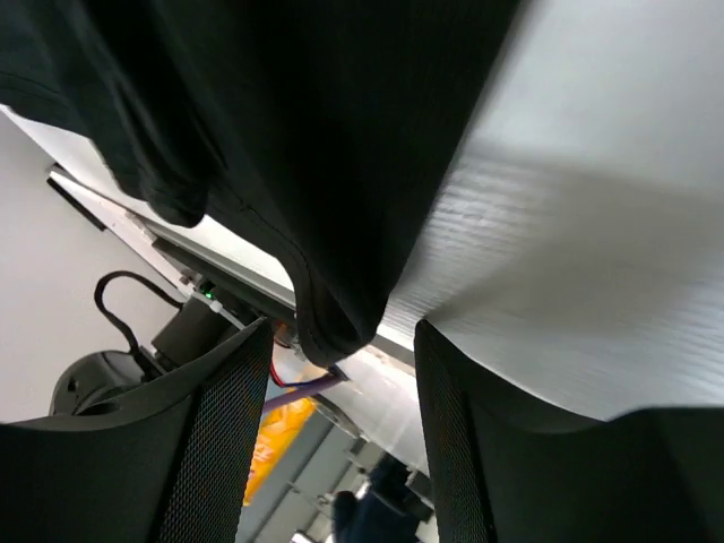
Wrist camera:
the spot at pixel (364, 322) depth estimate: 6 inches
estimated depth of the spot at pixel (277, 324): 12 inches
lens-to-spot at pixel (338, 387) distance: 17 inches
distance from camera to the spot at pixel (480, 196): 3 inches
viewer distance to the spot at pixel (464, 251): 4 inches
